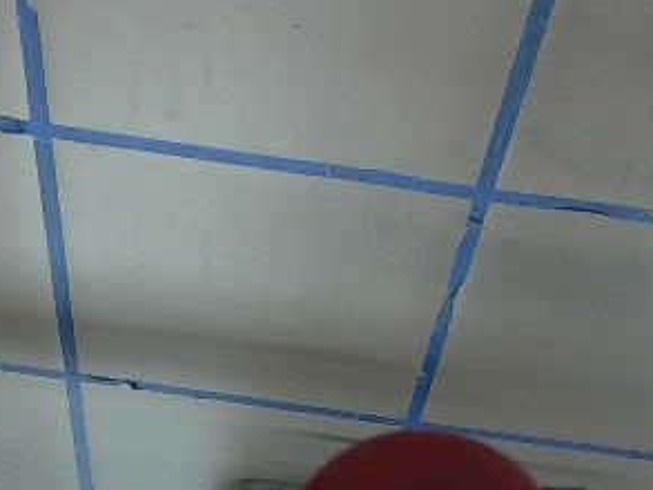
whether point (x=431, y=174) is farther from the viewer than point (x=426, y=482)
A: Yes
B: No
A
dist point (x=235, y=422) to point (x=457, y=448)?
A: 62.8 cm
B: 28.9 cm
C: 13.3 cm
A
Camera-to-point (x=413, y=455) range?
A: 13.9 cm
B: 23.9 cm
A
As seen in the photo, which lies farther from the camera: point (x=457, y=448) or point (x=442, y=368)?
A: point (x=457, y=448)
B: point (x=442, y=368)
B
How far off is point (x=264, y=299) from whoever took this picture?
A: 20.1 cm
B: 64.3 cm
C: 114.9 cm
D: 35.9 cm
B
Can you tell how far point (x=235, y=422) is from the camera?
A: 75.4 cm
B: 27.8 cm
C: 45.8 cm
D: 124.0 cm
A
